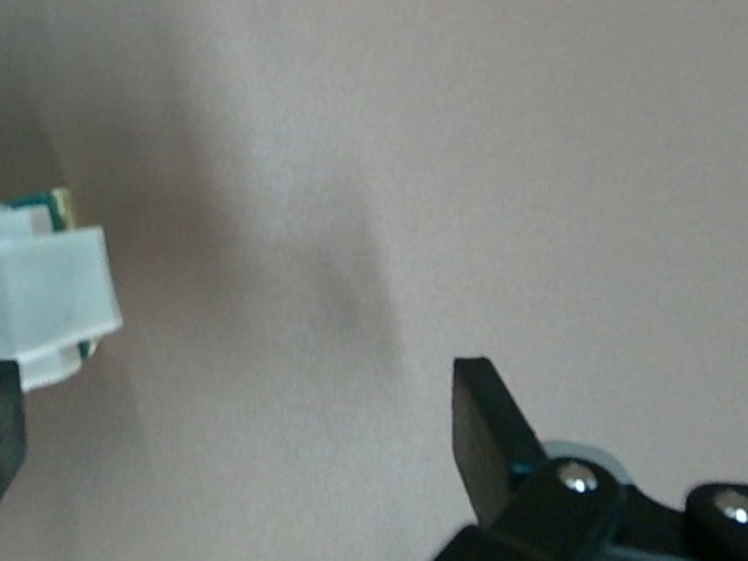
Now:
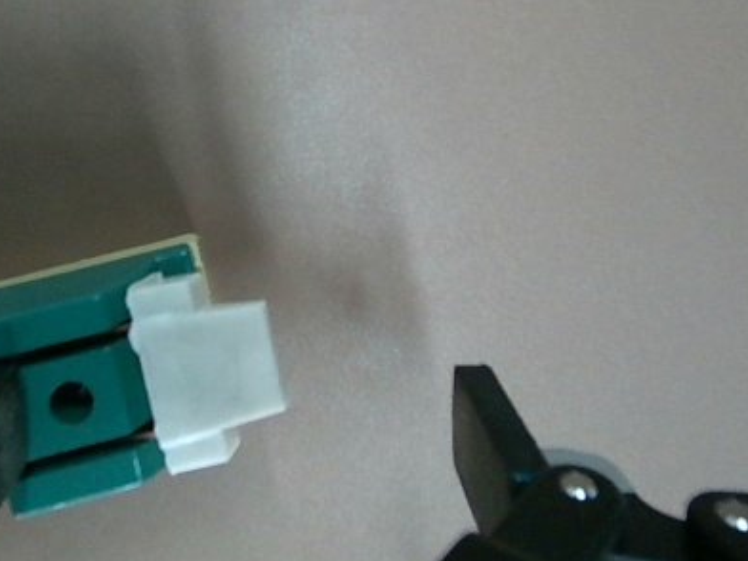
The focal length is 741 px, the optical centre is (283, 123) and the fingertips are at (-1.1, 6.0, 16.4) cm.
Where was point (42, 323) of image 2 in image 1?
out of view
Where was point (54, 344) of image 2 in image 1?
out of view
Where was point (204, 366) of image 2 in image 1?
[40, 287]
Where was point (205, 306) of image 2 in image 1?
[44, 232]
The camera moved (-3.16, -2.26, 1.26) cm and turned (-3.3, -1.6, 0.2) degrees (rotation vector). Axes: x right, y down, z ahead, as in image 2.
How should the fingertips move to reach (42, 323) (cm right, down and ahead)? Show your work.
Match in image 1: out of view, so can't triangulate
Depth by eye ≈ 15.0 cm
Right of the camera = (x − centre x) × depth / focal length = (42 − 283) × 15.0 / 741 = -4.9 cm
Down from the camera = (y − centre y) × depth / focal length = (323 − 123) × 15.0 / 741 = 4.0 cm
From the fingertips = (right, down, depth) − fingertips = (-4.9, 4.0, 15.0) − (-1.1, 6.0, 16.4) = (-3.8, -2.0, -1.4) cm
Between the fingers? no
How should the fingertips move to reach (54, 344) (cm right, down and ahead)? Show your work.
Match in image 1: out of view, so can't triangulate
Depth by eye ≈ 15.7 cm
Right of the camera = (x − centre x) × depth / focal length = (54 − 283) × 15.7 / 741 = -4.9 cm
Down from the camera = (y − centre y) × depth / focal length = (344 − 123) × 15.7 / 741 = 4.7 cm
From the fingertips = (right, down, depth) − fingertips = (-4.9, 4.7, 15.7) − (-1.1, 6.0, 16.4) = (-3.8, -1.3, -0.7) cm
Between the fingers? maybe
